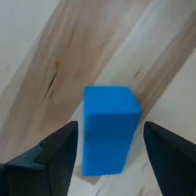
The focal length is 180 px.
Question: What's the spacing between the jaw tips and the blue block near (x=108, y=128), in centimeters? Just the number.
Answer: 1.0

